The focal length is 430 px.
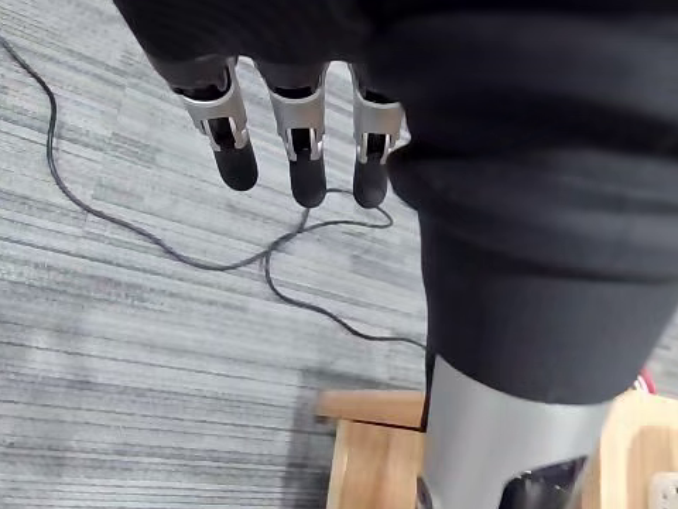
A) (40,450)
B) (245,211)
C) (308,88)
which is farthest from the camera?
(245,211)

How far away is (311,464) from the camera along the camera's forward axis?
0.594 metres

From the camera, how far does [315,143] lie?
0.172 metres

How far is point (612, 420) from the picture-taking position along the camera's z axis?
0.212 meters

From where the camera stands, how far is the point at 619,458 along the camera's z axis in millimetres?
209

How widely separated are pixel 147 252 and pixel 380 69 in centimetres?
58.8

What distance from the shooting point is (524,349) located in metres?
0.063

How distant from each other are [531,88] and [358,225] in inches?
26.72

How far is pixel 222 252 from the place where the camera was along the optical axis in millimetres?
629

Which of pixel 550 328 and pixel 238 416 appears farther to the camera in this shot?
pixel 238 416

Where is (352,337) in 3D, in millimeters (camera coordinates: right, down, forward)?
(22, 132, 674)

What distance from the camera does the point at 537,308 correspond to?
60 millimetres

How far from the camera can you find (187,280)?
0.600 meters

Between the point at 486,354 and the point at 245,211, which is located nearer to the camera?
the point at 486,354

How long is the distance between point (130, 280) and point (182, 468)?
0.790 ft

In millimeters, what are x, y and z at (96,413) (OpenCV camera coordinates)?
(-276, 183, 524)

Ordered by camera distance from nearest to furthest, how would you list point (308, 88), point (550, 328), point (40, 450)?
point (550, 328) → point (308, 88) → point (40, 450)

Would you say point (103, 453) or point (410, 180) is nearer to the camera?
point (410, 180)

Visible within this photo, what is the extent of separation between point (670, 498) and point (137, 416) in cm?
53.3

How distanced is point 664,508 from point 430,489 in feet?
0.676

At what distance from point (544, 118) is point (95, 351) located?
59.5cm

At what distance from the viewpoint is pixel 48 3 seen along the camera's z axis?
61.9cm

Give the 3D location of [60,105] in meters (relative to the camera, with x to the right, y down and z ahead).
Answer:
(-0.356, -0.192, 0.596)
